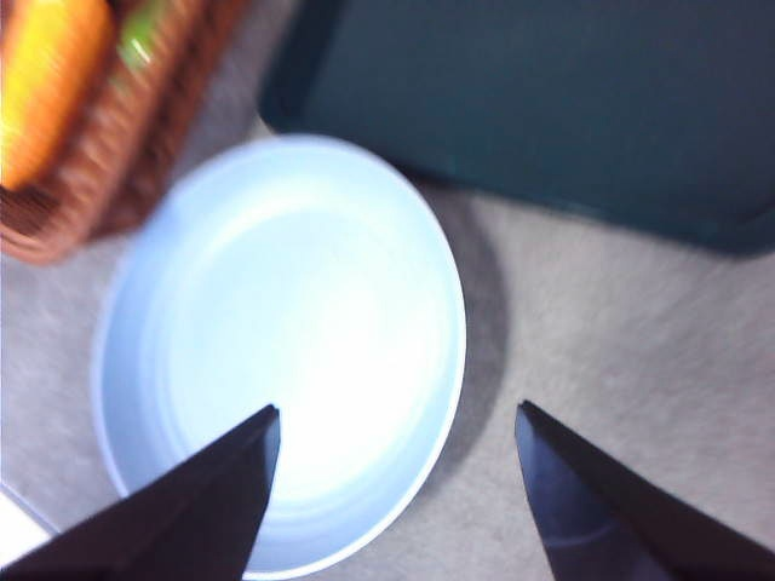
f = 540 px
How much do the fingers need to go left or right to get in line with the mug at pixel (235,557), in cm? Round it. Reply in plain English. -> The camera can't see the mug from here.
Is there a round light-blue plate in this image? Return a boolean. -> True
